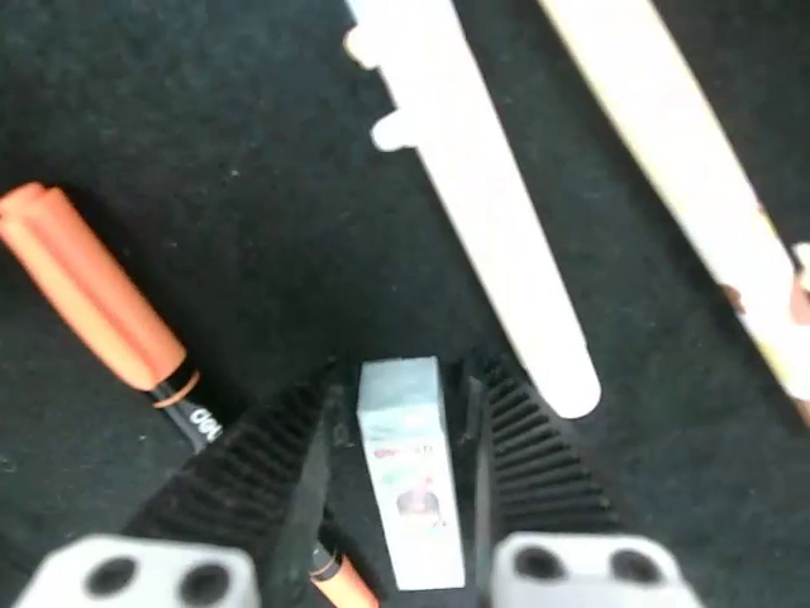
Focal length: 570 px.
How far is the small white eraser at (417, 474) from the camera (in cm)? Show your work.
Actual span ≈ 1.7 cm
Edge pixels: (371, 480), (451, 470)
Apparent span = √((451 − 371)² + (480 − 470)²) = 81 px
Distance = focal length × actual span / apparent span = 570 × 1.7 / 81 = 12.0 cm
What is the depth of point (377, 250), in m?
0.106
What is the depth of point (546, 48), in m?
0.086
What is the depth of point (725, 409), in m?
0.120
